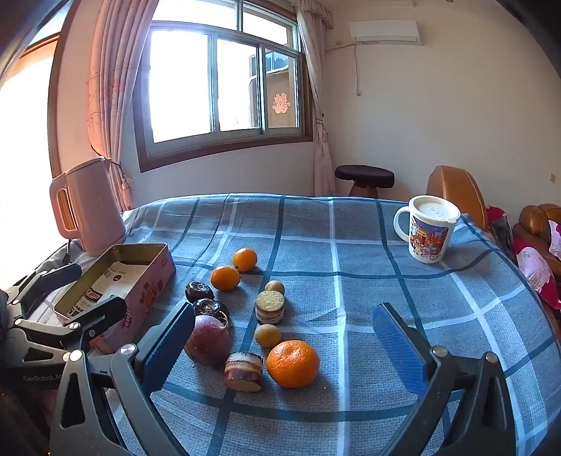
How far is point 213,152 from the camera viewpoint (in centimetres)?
137.4

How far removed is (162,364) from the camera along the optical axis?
6.9 centimetres

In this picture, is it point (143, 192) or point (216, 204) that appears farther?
point (143, 192)

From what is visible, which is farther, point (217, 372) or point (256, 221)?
point (256, 221)

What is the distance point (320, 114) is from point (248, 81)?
0.95 metres

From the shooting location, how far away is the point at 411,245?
1.144 feet

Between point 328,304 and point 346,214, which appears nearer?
point 328,304

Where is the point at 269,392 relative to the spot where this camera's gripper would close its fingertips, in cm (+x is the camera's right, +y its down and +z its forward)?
(-1.4, 10.5, 3.6)

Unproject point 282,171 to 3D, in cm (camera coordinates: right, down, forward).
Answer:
(-0.8, -67.8, 202.1)

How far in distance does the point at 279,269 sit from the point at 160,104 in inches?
54.67

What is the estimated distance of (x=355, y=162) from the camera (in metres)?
2.31

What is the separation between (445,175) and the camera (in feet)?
3.29

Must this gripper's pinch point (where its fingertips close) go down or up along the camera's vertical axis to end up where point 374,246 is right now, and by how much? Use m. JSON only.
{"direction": "up", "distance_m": 0.027}

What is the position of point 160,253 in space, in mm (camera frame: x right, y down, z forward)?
(-191, 19, 297)

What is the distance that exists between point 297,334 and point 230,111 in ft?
5.74

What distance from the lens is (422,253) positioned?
32.3 centimetres

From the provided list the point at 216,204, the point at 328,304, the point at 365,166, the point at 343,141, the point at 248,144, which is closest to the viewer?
the point at 328,304

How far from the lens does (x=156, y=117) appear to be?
1.03 m

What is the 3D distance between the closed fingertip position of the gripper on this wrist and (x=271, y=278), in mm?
193

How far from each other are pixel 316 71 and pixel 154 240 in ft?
7.65

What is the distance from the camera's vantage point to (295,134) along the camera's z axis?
6.831ft

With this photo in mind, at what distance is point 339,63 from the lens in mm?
1835

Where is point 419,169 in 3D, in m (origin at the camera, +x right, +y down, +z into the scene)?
(1.475, -0.770, 1.887)

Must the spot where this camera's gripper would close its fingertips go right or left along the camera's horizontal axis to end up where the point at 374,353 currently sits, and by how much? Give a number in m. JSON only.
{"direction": "right", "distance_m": 0.096}

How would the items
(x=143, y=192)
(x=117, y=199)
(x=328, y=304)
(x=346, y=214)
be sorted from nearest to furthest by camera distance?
(x=328, y=304)
(x=346, y=214)
(x=117, y=199)
(x=143, y=192)

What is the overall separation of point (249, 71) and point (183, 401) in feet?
6.91

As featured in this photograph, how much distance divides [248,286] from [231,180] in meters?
1.42
